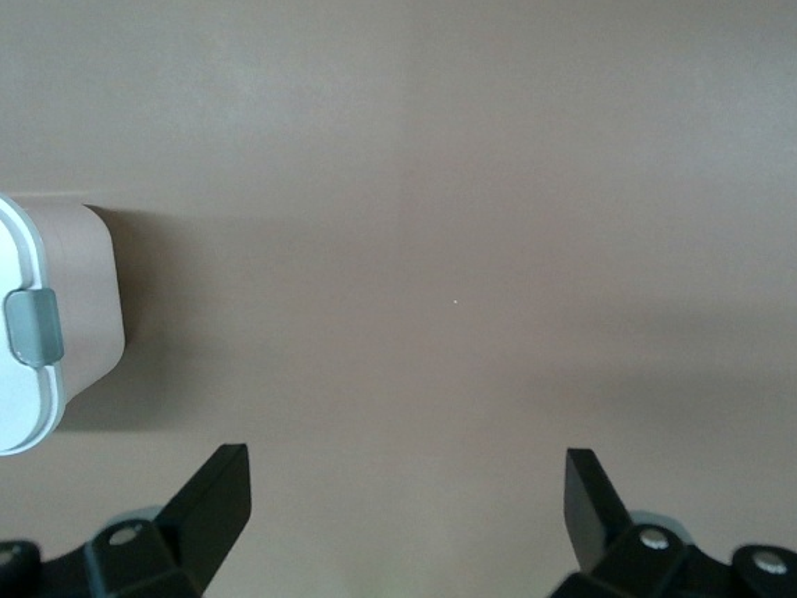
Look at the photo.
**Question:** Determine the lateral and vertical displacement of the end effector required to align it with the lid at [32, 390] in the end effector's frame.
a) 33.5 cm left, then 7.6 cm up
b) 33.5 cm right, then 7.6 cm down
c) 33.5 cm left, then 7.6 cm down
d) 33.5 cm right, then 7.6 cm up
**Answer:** c

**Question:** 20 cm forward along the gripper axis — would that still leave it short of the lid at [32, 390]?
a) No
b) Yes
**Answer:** b

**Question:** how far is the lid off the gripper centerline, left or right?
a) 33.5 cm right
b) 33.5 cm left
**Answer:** b

